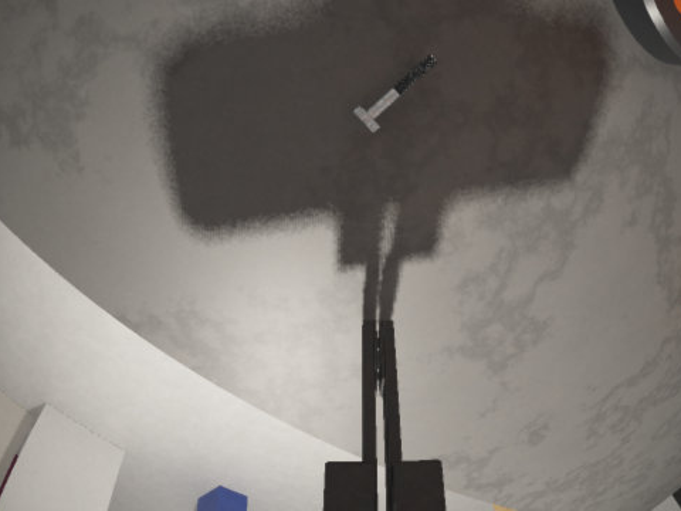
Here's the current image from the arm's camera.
### Of the bolt seen at (393,94) and the point at (636,158), is the latter farther from the camera? True or false?
true

### Does the point at (312,501) fall at a range of less than 1 m from the camera? True or false?
false

### What's the length of the vector from the point at (40,71) to the bolt seen at (393,94)?
about 0.126 m

### What's the camera depth reading for the point at (508,347)?
about 0.167 m

### Could you estimate how much farther the point at (239,483) is from the camera than the point at (40,71)?
about 1.625 m

### Which is at a greater distance from the camera, the point at (373,151) or the point at (126,382)?
the point at (126,382)

### how far the point at (312,501) from the point at (373,151)
about 2.287 m

